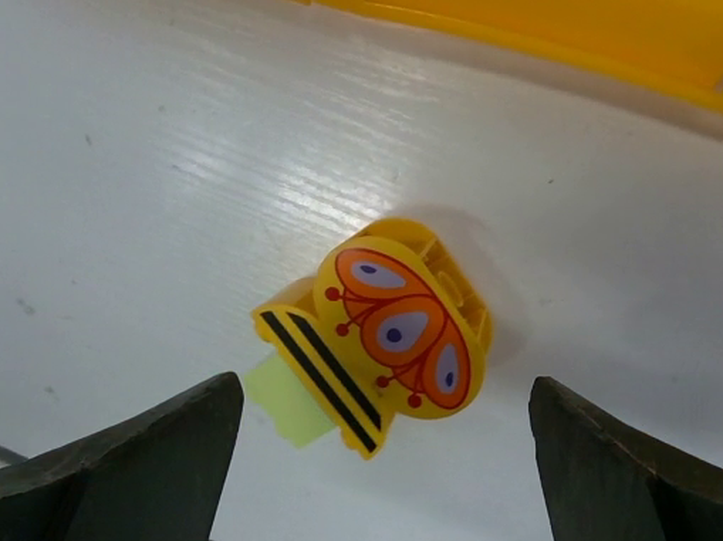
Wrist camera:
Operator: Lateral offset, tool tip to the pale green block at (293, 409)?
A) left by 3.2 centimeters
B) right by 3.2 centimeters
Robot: A) left by 3.2 centimeters
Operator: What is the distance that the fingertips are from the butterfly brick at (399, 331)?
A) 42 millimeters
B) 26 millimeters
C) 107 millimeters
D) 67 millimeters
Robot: B) 26 millimeters
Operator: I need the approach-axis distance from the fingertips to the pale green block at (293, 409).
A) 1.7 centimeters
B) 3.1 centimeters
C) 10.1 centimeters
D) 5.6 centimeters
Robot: A) 1.7 centimeters
